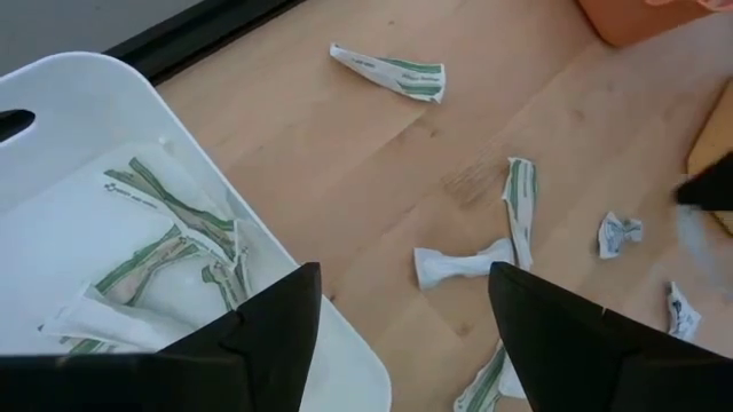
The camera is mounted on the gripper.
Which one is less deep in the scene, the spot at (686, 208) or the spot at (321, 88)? The spot at (321, 88).
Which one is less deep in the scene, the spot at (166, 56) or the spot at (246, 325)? The spot at (246, 325).
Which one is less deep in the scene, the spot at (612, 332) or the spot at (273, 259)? The spot at (612, 332).
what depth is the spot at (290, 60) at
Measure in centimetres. 24.5 cm.
